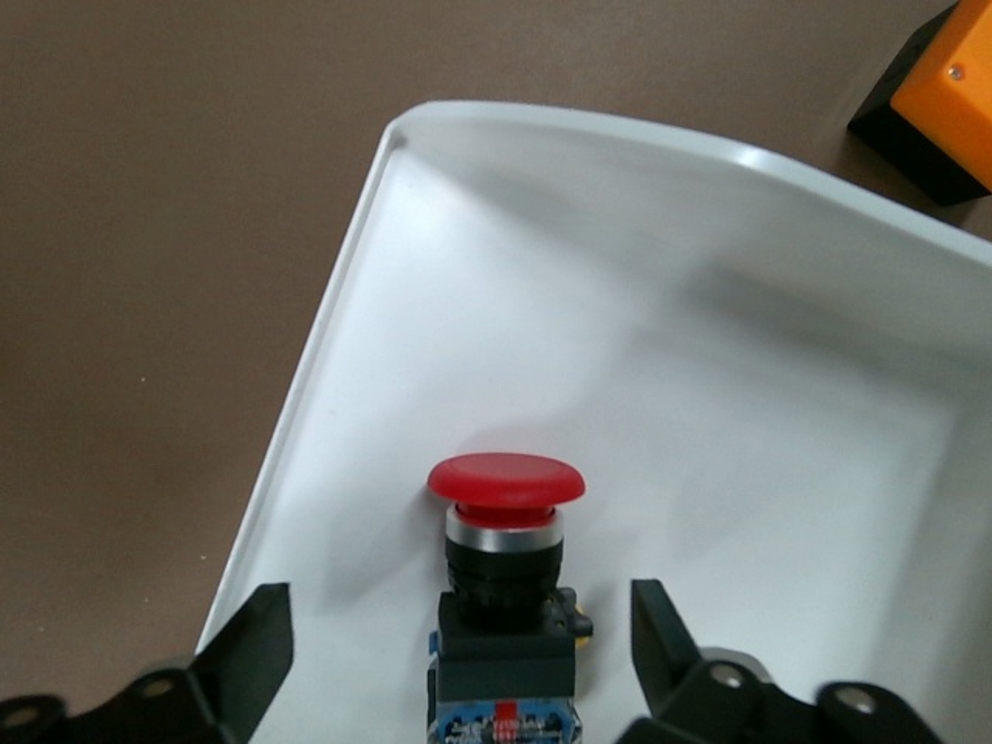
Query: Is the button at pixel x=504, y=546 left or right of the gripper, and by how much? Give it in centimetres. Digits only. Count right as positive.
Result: +1.2
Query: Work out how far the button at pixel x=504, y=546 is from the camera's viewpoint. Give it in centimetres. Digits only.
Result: 14.3
